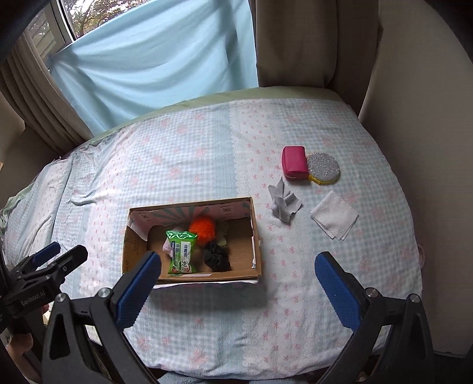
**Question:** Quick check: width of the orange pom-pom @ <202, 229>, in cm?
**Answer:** 5.2cm

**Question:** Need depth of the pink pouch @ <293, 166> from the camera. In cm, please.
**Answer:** 48.1cm

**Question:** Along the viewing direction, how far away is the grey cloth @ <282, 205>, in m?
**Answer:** 0.441m

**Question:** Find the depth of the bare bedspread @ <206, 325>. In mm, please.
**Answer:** 362mm

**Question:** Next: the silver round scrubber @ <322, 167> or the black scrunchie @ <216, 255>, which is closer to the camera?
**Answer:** the black scrunchie

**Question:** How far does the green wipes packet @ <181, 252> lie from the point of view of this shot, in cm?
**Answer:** 39.6cm

